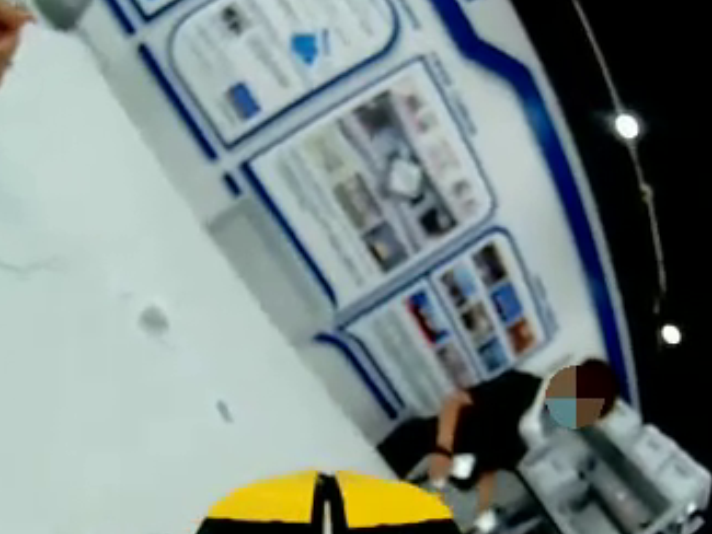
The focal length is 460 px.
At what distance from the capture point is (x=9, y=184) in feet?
1.24

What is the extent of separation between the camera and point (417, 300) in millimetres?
2604

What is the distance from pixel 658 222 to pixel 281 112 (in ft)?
8.18

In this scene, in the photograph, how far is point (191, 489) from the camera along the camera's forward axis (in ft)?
1.34

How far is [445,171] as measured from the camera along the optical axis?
2393 mm

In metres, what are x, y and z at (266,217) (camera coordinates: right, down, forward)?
(-0.225, -0.124, 1.148)

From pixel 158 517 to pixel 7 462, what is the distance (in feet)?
0.51

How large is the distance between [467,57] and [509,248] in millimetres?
1110

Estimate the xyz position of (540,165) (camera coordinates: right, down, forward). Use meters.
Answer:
(1.075, -0.581, 2.509)

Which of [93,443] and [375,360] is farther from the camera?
[375,360]

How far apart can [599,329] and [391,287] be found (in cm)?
172.4

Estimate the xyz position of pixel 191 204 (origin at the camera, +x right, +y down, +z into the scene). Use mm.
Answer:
(-805, -306, 2170)

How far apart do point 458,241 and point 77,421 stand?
2.38m

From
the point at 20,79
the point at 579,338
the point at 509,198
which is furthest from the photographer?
the point at 579,338

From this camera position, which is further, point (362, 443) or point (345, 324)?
point (345, 324)

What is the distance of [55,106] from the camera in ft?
1.89

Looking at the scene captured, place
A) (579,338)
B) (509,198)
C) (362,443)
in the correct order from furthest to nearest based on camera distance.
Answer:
(579,338) → (509,198) → (362,443)

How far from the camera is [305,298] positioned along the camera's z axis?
4.076 feet

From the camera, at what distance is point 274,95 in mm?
2074

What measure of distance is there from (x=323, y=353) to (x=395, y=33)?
69.21 inches

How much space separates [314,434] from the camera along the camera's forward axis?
3.086ft

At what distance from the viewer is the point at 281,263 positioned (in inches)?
47.07
